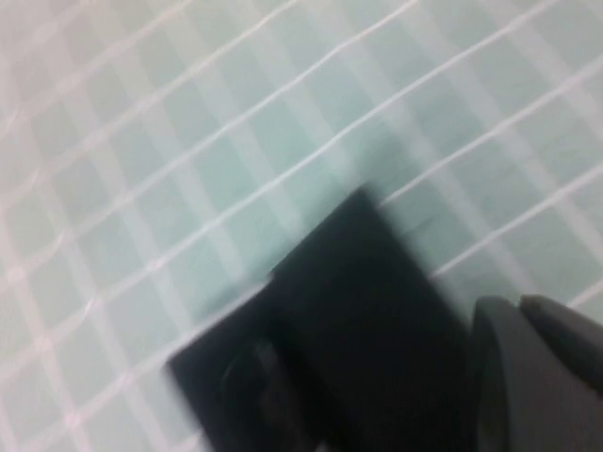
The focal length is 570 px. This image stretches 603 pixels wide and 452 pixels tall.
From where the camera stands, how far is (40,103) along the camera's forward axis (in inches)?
15.06

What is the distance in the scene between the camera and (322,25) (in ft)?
1.155

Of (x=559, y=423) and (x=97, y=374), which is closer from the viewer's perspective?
(x=559, y=423)

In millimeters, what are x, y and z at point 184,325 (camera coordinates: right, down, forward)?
(-64, 48, 316)

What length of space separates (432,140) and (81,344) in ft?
0.750

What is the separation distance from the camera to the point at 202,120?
352mm

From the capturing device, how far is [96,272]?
13.37 inches

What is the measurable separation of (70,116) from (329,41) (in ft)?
0.570

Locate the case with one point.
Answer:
[349, 312]

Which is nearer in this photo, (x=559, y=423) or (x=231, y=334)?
(x=559, y=423)

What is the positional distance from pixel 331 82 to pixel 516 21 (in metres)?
0.108

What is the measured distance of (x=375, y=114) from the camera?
1.078 feet

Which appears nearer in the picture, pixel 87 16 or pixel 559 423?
pixel 559 423

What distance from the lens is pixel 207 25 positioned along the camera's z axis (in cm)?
36.9

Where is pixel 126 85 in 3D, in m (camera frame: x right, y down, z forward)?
(-0.111, -0.099, 0.371)

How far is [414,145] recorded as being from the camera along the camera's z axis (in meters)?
0.320

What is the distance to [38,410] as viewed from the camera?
321 mm

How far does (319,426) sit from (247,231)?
0.378ft
